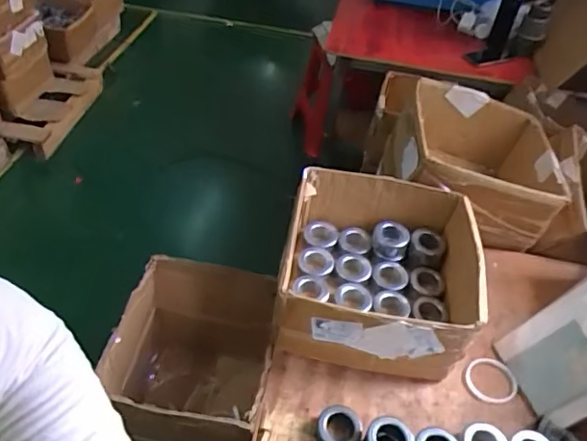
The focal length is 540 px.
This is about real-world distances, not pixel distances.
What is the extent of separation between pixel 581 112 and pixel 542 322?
37.46 inches

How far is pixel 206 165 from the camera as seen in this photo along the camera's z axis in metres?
2.384

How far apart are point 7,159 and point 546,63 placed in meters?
1.950

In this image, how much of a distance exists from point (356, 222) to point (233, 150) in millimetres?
1408

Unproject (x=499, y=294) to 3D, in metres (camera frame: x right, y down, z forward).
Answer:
(0.413, 0.147, 1.086)

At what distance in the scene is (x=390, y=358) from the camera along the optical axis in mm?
874

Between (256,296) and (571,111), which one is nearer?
(256,296)

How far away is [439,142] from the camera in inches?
52.74

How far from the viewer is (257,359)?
120.5cm

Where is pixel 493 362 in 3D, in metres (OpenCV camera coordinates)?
(0.356, 0.253, 0.971)

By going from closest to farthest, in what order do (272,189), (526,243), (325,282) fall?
1. (325,282)
2. (526,243)
3. (272,189)

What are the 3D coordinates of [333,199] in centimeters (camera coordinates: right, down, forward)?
(7.9, -4.1, 106.8)

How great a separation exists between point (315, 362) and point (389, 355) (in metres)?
0.144

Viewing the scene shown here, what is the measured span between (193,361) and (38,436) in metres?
0.954

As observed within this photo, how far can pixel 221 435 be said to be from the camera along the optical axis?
0.861m

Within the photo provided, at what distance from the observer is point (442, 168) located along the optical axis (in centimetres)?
102.6

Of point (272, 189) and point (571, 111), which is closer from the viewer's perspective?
point (571, 111)

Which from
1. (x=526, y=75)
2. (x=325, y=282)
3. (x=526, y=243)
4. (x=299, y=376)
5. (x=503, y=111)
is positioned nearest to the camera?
(x=299, y=376)

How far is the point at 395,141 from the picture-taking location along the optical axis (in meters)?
1.190

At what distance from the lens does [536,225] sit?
43.34 inches

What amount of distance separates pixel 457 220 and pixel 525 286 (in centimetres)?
23.0

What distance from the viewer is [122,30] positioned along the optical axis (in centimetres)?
264.1

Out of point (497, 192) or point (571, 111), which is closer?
point (497, 192)
